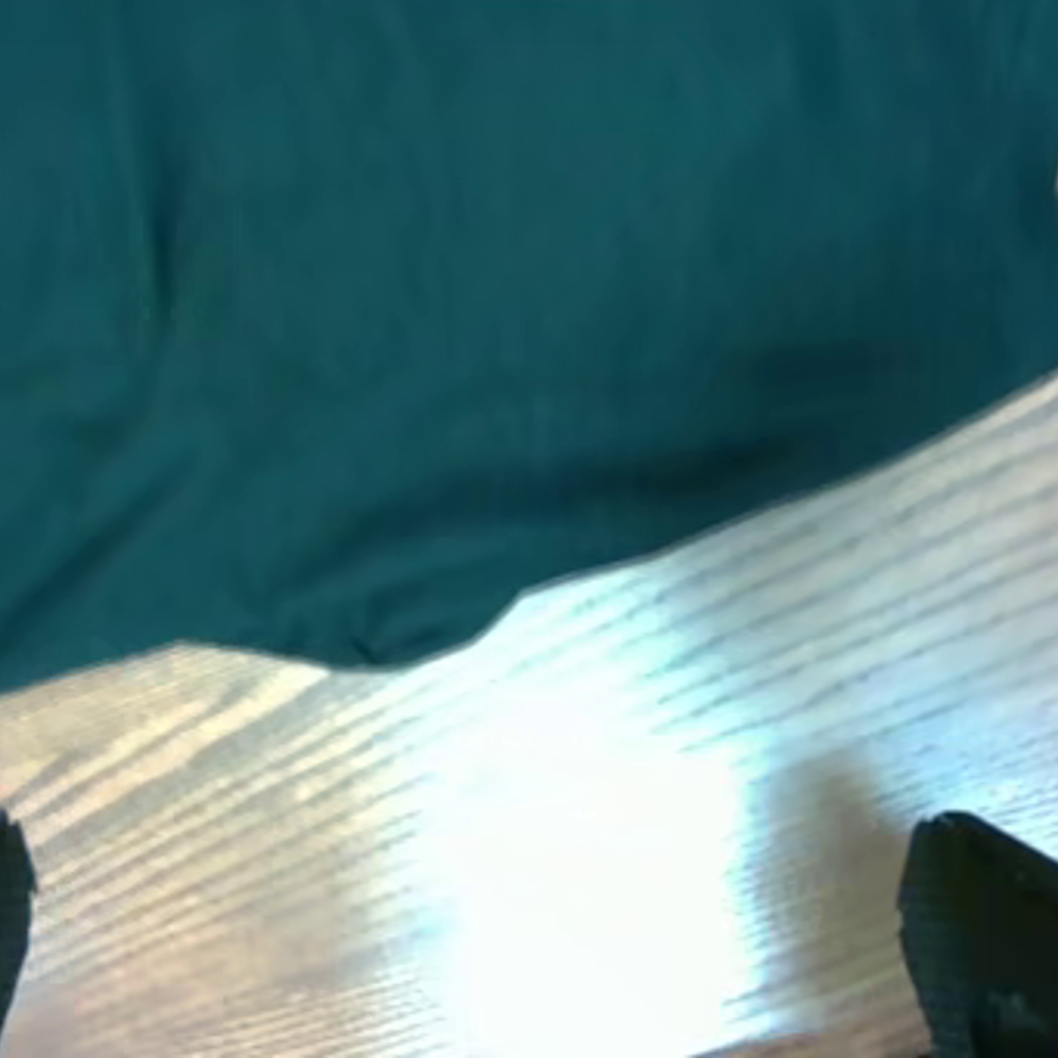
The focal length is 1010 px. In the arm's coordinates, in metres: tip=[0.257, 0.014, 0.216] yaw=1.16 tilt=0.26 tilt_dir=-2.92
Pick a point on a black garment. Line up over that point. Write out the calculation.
Black garment: pixel (116, 296)
Going straight down, the gripper lands at: (580, 449)
Gap right in the picture ~ -0.153 m
Gap up in the picture ~ 0.047 m
Picture right, in the arm's axes = (cos(yaw), sin(yaw)) = (cos(1.16), sin(1.16)) = (0.399, 0.917)
Picture up, in the arm's axes = (-sin(yaw), cos(yaw)) = (-0.917, 0.399)
Move = gap right * picture right + gap up * picture up = -0.153 * (0.399, 0.917) + 0.047 * (-0.917, 0.399) = (-0.104, -0.122) m
Goal = tip + move = (0.257, 0.014) + (-0.104, -0.122) = (0.153, -0.108) m
Distance to move = sqrt((-0.104)**2 + (-0.122)**2) = 0.160 m
Already lined up (within 0.02 m)? 0.160 >= 0.02, so no
